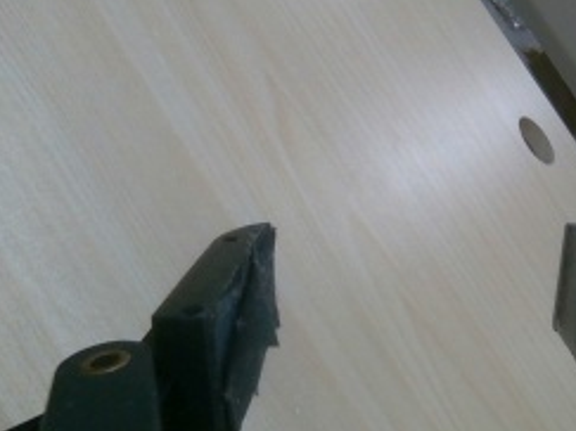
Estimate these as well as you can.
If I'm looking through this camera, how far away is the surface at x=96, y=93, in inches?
8.7 in
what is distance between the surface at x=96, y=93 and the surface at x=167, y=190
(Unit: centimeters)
4.8 cm
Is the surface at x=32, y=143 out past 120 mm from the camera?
Yes
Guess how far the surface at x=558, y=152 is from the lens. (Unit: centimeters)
45.8 cm
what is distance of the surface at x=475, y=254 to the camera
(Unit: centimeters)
31.6 cm
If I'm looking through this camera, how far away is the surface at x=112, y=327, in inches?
7.3 in
